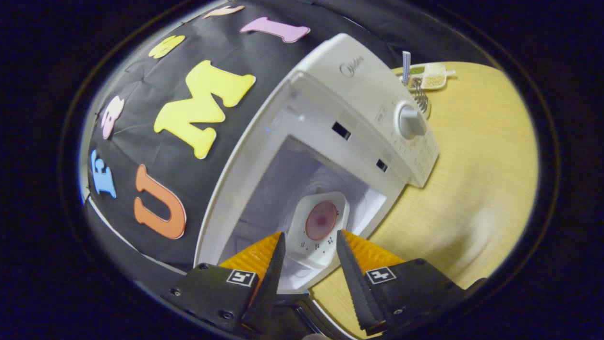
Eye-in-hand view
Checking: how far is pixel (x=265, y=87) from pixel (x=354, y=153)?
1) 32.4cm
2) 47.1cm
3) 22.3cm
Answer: 2
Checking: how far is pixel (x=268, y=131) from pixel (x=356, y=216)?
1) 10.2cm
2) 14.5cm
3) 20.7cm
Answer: 3
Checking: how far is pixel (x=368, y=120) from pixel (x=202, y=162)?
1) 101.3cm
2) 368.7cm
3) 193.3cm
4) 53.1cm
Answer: 4
